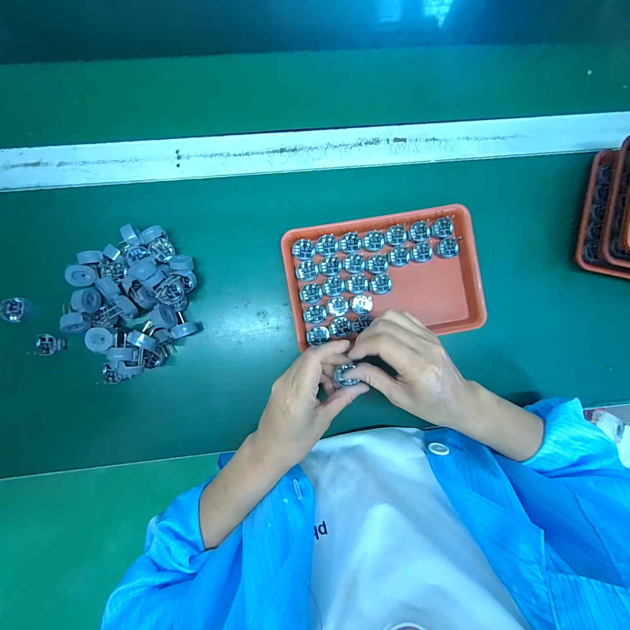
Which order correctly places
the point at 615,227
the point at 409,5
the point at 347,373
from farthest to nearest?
the point at 409,5
the point at 615,227
the point at 347,373

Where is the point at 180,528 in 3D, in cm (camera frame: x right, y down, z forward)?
(-13.8, 22.0, 29.4)

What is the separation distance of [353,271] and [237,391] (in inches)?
8.37

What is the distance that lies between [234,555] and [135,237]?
0.34 m

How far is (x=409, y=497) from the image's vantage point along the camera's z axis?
261 mm

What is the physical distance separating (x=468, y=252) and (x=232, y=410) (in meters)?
0.36

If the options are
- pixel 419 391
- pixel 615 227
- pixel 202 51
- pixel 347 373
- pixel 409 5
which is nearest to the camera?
pixel 419 391

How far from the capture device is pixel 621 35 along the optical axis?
64.6 centimetres

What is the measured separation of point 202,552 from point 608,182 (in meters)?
0.64

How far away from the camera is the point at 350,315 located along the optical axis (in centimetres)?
36.1

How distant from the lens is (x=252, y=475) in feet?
0.93

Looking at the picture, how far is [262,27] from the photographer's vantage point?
801 mm

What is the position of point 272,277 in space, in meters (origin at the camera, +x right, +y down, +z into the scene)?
(-0.056, -0.048, 0.371)

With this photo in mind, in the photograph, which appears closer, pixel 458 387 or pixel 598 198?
pixel 458 387

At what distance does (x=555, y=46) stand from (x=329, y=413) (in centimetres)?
115.6

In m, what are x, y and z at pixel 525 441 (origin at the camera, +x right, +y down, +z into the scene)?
(0.214, 0.128, 0.291)

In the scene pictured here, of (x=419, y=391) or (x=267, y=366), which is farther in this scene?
(x=267, y=366)

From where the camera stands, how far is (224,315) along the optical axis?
364 mm

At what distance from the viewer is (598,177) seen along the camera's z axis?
37.8cm

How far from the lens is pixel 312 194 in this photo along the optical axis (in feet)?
1.23

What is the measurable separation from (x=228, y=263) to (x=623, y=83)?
1008mm

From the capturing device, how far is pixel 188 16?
68.7 cm

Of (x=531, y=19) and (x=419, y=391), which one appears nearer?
(x=419, y=391)
